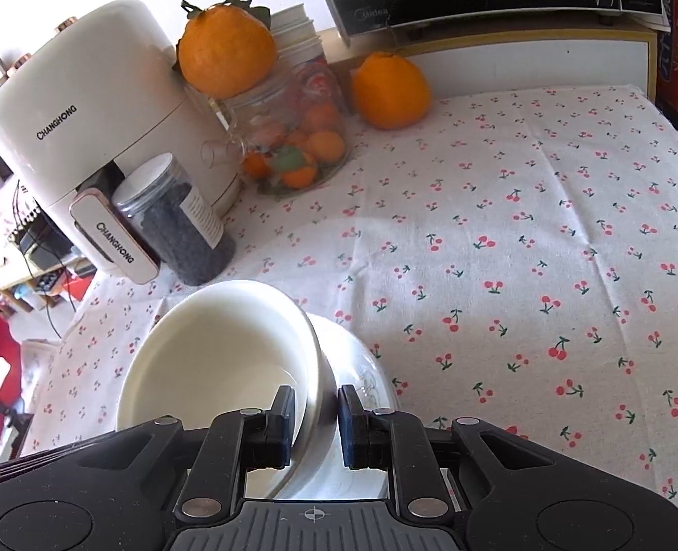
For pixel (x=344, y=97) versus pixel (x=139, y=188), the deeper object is pixel (x=344, y=97).
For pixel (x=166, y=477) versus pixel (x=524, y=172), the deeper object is pixel (x=524, y=172).
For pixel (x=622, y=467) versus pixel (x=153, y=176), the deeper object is pixel (x=153, y=176).
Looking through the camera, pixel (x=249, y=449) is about 0.084 metres away.
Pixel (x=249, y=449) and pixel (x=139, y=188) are 0.282 metres apart.
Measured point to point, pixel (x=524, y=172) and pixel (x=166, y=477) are 0.363 metres apart.
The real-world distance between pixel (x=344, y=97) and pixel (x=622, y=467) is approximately 0.486 metres.
